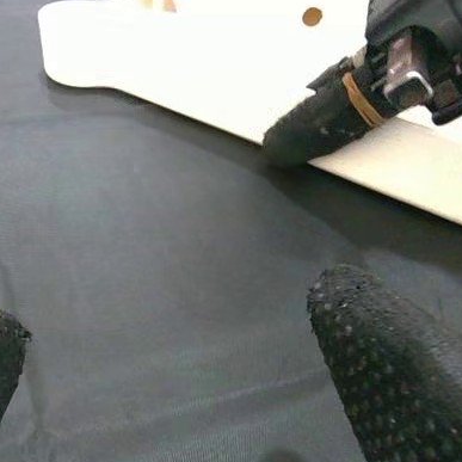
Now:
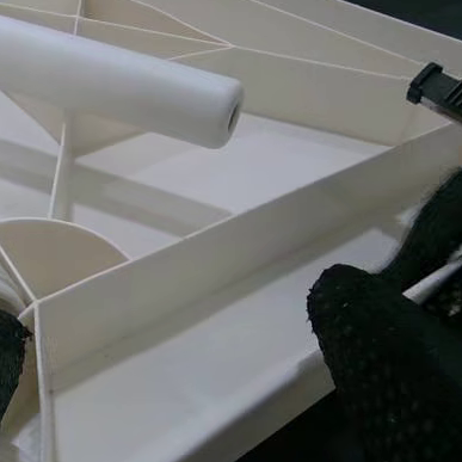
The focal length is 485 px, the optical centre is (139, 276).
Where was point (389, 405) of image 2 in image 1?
on the gripper
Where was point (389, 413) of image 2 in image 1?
on the gripper
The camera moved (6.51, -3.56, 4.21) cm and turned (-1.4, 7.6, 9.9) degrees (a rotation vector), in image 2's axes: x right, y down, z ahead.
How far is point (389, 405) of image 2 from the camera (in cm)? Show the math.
In image 1: it moves with the camera, so can't triangulate
Depth by eye: about 7.2 cm
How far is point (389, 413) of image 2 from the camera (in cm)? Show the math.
In image 1: it moves with the camera, so can't triangulate
Depth by eye: about 7.2 cm
